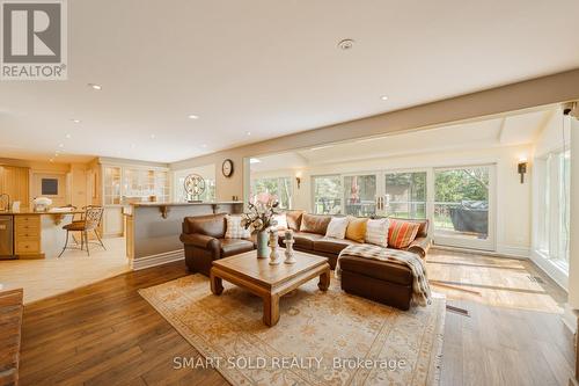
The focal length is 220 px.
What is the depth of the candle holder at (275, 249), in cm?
258.6
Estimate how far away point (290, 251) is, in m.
2.62
